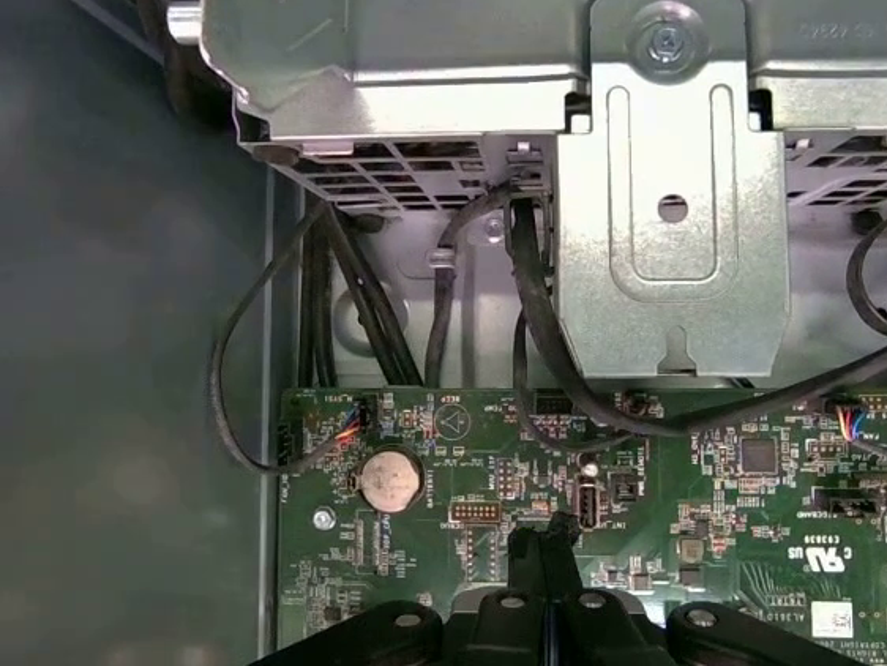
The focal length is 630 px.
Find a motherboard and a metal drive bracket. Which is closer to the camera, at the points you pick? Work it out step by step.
Motherboard: at (864, 554), depth: about 20.5 cm
Metal drive bracket: at (671, 188), depth: about 13.4 cm
Depths: 13.4 < 20.5
Answer: metal drive bracket
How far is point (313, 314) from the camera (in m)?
0.235
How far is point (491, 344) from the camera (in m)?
0.231
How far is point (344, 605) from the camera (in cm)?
21.4
